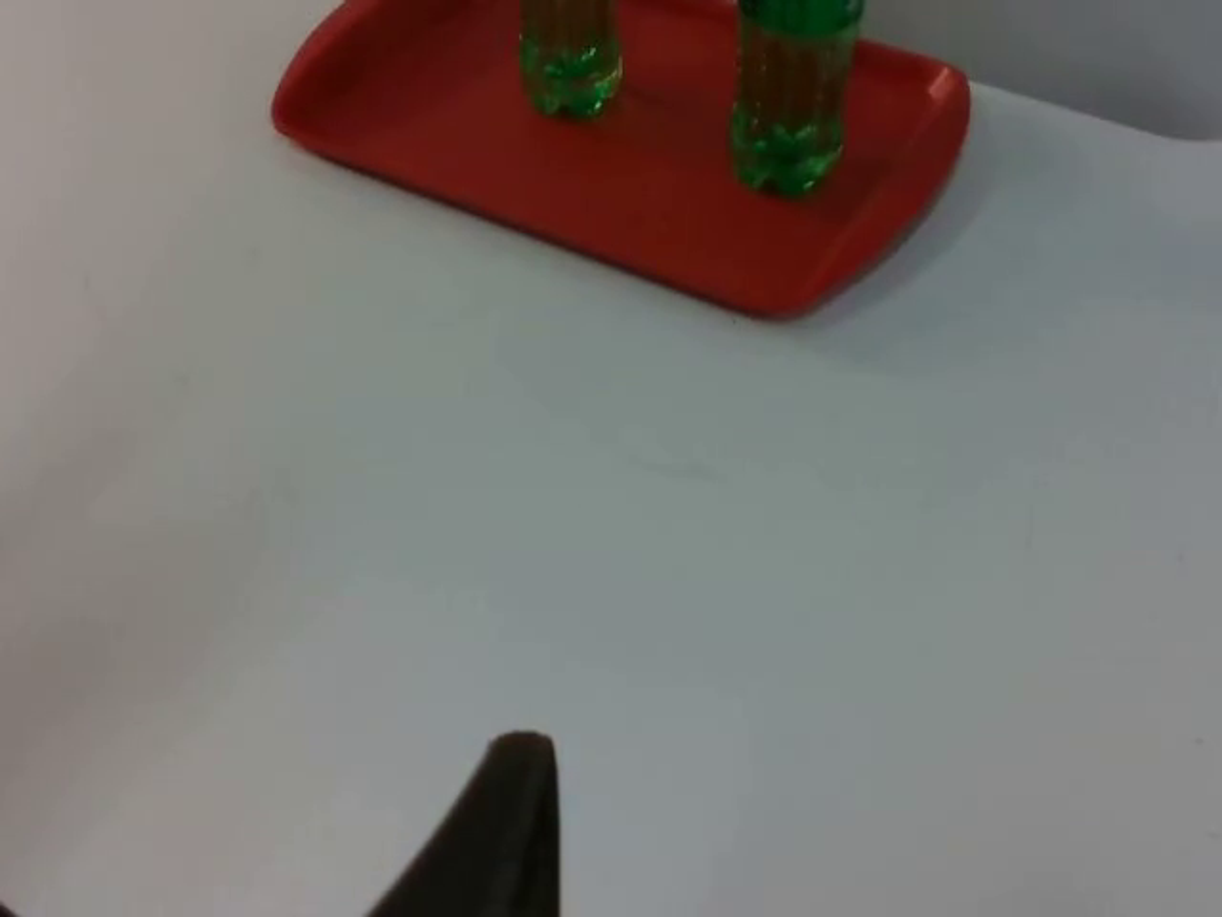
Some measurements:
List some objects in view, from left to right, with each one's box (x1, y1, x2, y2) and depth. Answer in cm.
- red tray: [273, 0, 970, 317], 71.0 cm
- green bottle: [519, 0, 622, 118], 66.4 cm
- green bottle: [731, 0, 863, 197], 58.6 cm

